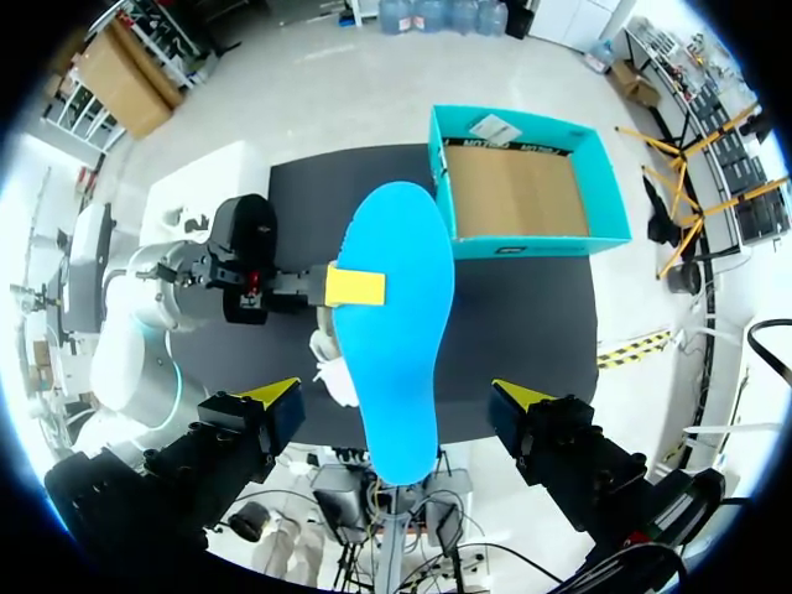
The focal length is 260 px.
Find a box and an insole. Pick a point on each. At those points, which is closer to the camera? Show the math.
Box: at (526, 186), depth ~ 53.9 cm
Insole: at (396, 348), depth ~ 18.2 cm
Depths: 18.2 < 53.9
Closer: insole
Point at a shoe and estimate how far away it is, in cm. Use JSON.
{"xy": [332, 373], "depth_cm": 47.1}
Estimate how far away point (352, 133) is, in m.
1.401
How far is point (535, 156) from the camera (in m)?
0.543
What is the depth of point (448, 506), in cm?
88.4
